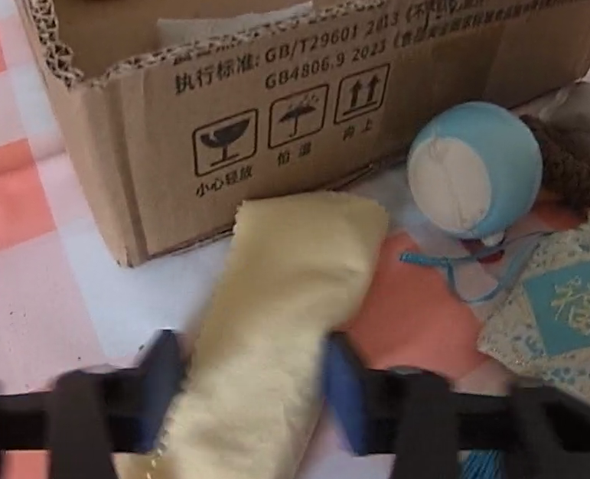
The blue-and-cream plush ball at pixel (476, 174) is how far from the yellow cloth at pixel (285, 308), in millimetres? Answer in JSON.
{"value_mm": 72}
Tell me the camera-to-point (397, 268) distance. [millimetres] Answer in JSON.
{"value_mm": 193}
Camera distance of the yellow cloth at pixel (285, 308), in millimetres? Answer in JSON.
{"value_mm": 161}
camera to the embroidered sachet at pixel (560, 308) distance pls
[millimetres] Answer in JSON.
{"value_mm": 162}
